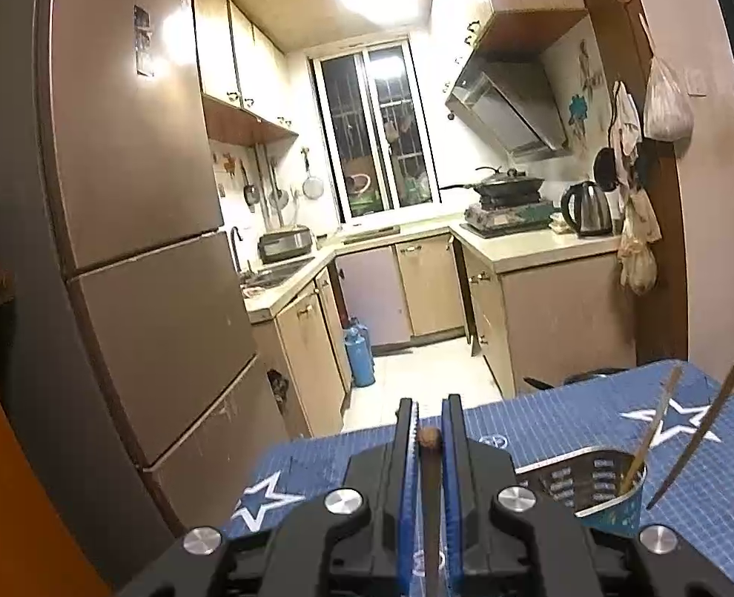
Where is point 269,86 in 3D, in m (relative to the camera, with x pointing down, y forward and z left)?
(-1.322, 2.608, 0.648)

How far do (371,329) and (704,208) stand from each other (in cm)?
233.0

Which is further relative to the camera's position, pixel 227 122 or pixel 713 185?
pixel 227 122

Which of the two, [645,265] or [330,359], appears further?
[330,359]

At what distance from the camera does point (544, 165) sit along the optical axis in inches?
88.50

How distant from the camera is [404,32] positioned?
3.097m

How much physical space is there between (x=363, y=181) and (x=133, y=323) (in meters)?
2.959

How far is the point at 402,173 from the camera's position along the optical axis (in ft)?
11.489

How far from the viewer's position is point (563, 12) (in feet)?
4.333

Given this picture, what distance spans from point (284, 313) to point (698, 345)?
5.022 feet

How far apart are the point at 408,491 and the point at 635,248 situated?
1478 mm

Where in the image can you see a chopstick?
(650, 428)

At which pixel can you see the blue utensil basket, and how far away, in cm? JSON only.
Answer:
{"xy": [598, 493], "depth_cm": 34.6}

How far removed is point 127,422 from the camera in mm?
690

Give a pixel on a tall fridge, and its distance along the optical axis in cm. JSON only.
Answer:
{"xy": [132, 227], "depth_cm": 78.1}

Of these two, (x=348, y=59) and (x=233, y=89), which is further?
(x=348, y=59)

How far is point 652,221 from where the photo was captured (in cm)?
122.6

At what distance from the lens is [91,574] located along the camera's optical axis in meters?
0.698

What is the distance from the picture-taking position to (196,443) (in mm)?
848

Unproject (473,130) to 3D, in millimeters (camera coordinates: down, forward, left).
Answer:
(-1265, 3194, -772)
